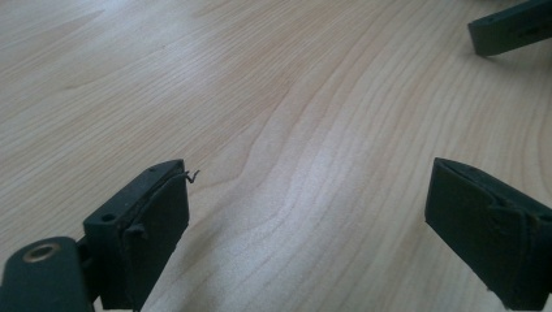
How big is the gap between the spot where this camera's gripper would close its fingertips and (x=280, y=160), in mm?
22

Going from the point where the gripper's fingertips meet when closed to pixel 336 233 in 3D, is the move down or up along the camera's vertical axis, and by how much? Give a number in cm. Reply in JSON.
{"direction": "down", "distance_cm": 2.4}

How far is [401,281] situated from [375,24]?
6.52 inches

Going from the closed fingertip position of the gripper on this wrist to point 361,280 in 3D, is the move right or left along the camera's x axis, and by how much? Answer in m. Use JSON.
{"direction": "right", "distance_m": 0.022}

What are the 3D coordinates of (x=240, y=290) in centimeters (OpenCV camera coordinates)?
(-1.3, 5.0, 10.4)

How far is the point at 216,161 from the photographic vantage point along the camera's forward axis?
13.3cm

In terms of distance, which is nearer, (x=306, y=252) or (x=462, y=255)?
(x=462, y=255)

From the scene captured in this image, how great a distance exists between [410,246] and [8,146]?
188mm

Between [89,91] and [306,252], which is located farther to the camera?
[89,91]

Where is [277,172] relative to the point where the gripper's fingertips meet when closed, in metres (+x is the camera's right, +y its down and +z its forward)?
(-0.009, 0.000, 0.017)

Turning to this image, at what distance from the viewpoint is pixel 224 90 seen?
0.514ft

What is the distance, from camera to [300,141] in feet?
0.46

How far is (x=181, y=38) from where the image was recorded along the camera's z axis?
0.588 feet

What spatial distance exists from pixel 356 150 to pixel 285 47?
83 mm

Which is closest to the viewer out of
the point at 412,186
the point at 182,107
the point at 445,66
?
the point at 412,186

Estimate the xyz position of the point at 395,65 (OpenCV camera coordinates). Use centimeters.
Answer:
(7.2, -5.5, 17.2)

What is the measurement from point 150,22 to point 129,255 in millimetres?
175

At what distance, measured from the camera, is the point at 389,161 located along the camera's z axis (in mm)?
135

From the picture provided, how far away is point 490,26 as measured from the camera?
0.16 meters

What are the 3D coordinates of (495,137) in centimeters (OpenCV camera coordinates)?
(11.3, -1.0, 14.5)

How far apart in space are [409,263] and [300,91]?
0.10 m

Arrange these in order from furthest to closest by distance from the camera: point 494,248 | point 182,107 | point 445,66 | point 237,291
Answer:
point 445,66 → point 182,107 → point 237,291 → point 494,248

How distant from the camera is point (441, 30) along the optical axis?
193 mm

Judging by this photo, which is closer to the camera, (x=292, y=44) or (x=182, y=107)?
(x=182, y=107)

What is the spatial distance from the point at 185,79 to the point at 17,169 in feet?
0.29

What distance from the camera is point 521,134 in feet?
0.48

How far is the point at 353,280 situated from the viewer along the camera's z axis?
106 mm
